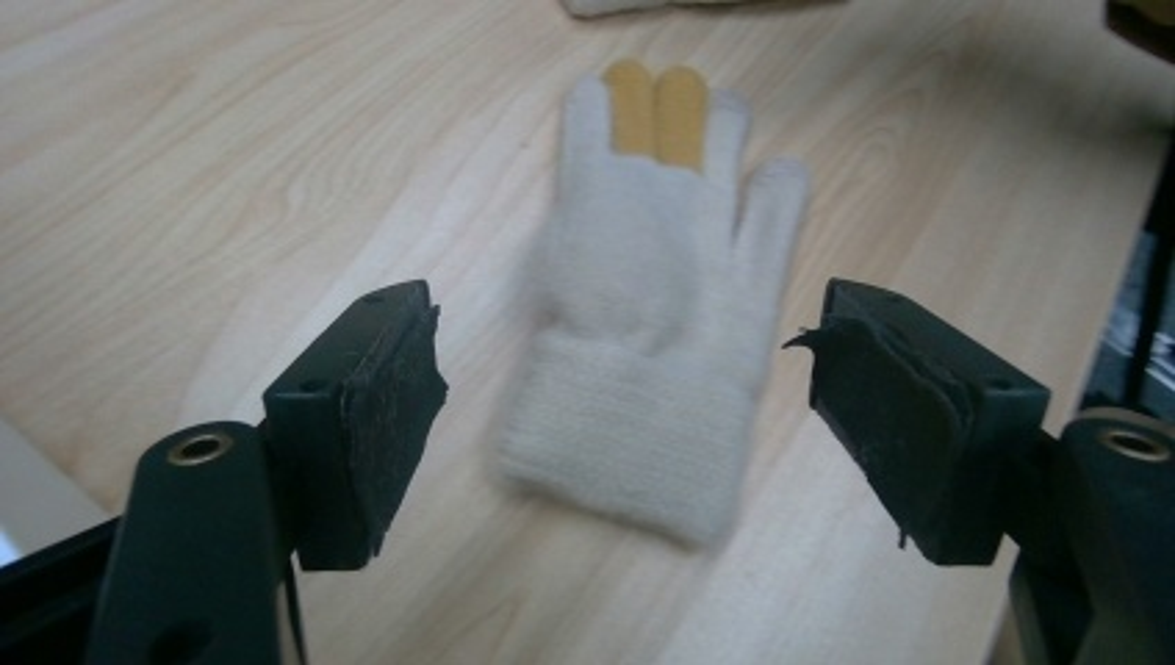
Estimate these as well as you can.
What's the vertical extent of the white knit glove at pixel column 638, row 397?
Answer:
0.028 m.
